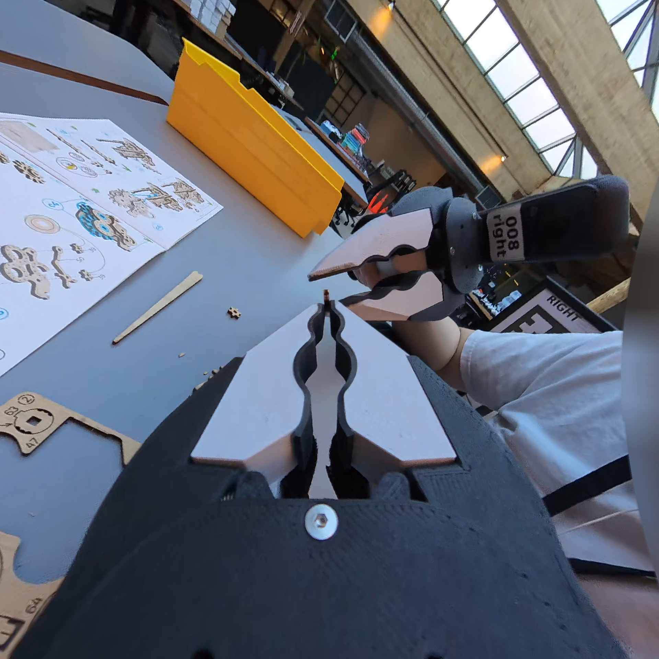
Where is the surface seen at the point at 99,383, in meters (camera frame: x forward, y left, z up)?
(0.143, 0.119, -0.028)

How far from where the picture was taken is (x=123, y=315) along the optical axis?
17.5 cm

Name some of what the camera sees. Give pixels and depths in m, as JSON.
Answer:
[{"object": "yellow bin", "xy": [256, 142], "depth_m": 0.414}, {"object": "instruction sheet", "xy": [89, 221], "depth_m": 0.196}]

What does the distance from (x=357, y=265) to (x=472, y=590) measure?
0.452 feet

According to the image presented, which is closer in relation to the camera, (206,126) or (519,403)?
(519,403)

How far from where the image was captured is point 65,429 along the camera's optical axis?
12.3 cm

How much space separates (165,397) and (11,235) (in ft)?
0.41

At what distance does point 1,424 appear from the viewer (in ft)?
0.36

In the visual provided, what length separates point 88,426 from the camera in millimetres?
128

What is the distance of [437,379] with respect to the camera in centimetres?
8.6

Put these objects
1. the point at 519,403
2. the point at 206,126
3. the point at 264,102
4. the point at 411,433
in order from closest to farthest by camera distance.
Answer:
the point at 411,433, the point at 519,403, the point at 206,126, the point at 264,102

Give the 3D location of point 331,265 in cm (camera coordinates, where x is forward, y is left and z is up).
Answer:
(15.4, -0.1, 3.6)

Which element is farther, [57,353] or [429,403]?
[57,353]

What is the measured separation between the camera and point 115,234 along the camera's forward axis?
0.20 metres

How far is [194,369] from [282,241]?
0.961 feet

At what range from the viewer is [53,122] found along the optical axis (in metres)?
0.24

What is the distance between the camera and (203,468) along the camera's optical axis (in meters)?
0.06

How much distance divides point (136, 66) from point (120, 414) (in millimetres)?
640
